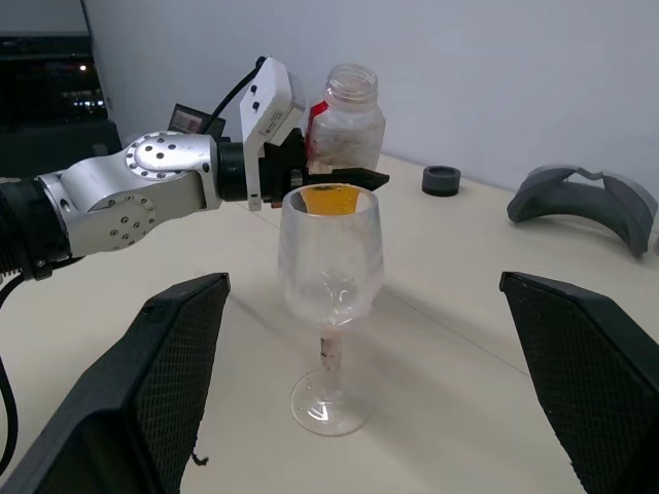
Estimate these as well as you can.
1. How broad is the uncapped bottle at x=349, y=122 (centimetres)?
About 5.8 centimetres, judging by the image.
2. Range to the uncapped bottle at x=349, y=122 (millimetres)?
It's about 294 millimetres away.
